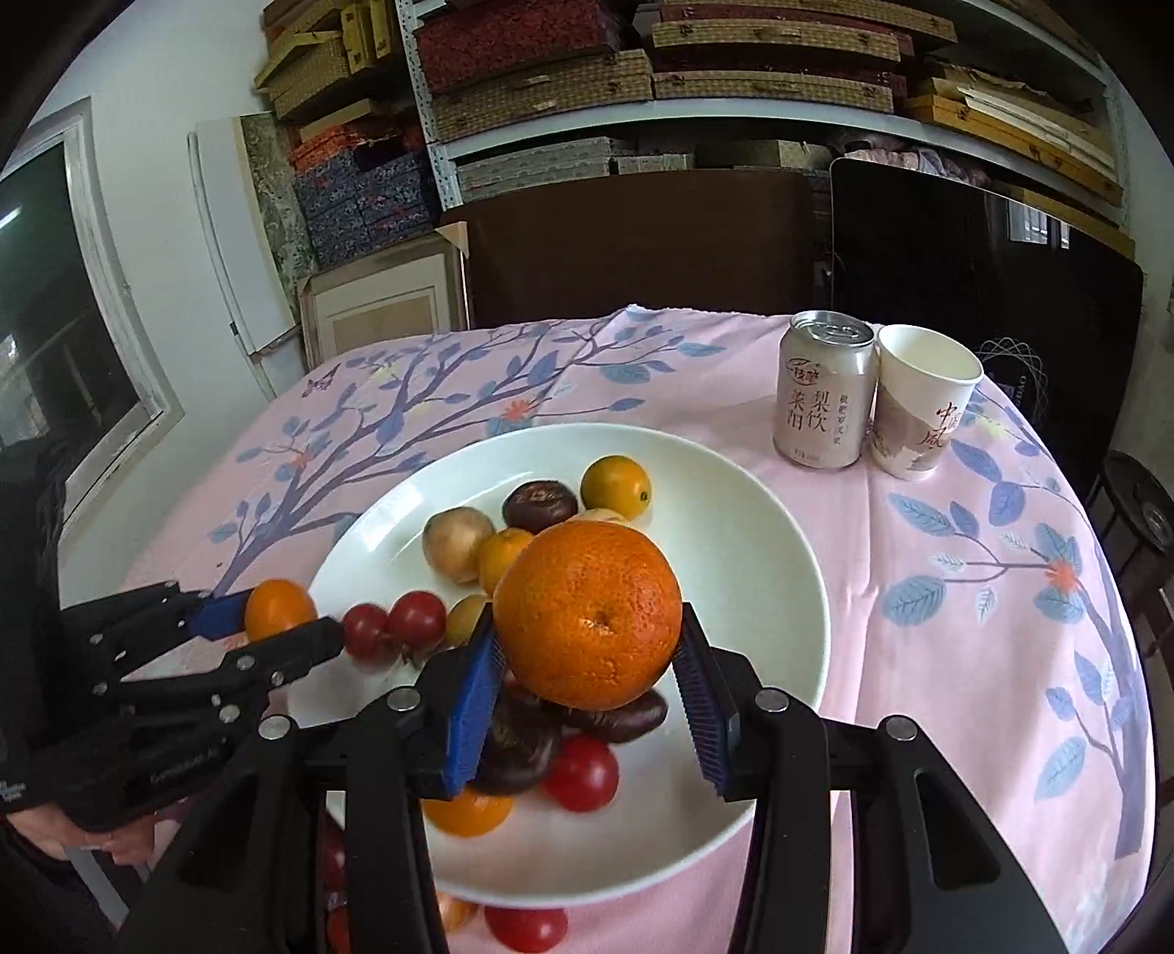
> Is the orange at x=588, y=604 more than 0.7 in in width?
Yes.
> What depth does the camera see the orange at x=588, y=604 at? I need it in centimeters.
9.5 cm.
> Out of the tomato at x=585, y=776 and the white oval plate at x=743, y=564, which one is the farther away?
The white oval plate.
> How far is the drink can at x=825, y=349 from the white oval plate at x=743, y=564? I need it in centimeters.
12.9 cm.
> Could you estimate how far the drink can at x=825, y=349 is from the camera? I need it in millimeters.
219 mm.
